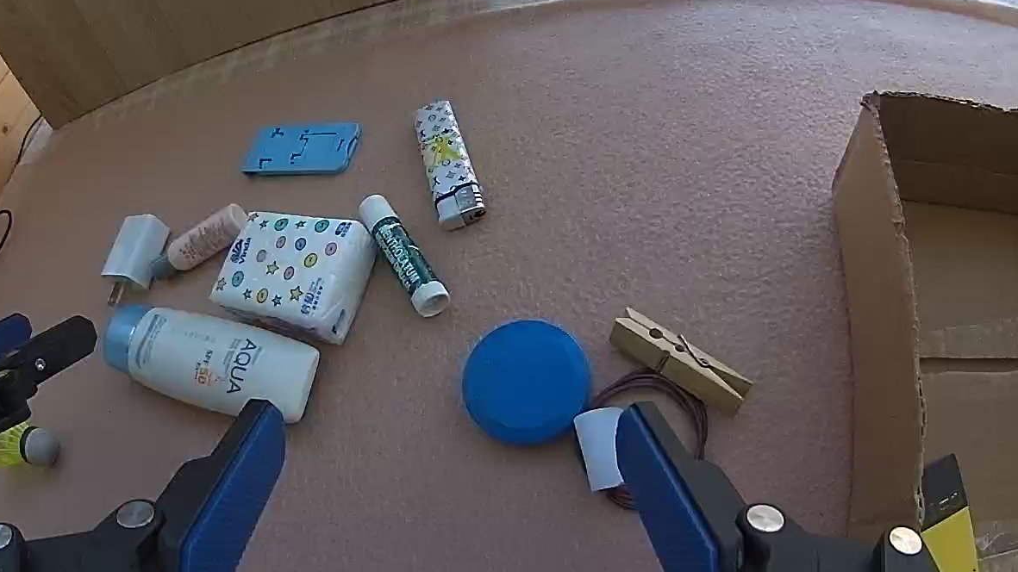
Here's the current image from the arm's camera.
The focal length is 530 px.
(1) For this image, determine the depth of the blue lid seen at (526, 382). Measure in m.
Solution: 0.196
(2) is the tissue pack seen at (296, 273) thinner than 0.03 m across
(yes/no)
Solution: No.
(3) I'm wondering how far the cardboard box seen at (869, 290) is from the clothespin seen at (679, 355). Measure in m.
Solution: 0.079
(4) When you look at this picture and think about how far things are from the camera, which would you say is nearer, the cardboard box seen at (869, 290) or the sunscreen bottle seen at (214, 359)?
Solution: cardboard box
